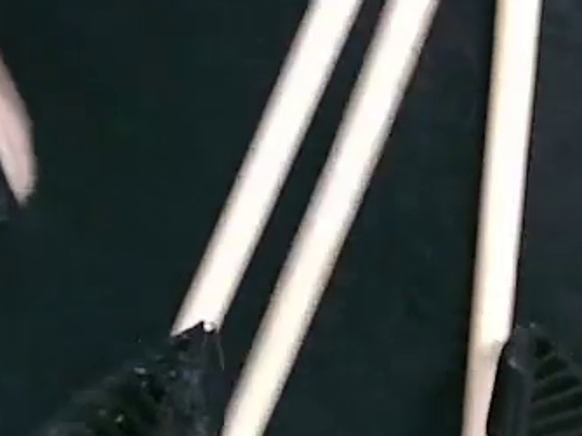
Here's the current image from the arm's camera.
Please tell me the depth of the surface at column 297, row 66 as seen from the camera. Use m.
0.123
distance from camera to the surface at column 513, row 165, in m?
0.125
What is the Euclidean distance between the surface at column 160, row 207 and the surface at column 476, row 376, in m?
0.059
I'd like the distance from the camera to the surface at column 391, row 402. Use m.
0.132
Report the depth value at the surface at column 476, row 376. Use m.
0.130
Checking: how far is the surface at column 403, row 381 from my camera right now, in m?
0.131
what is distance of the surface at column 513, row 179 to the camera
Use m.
0.125
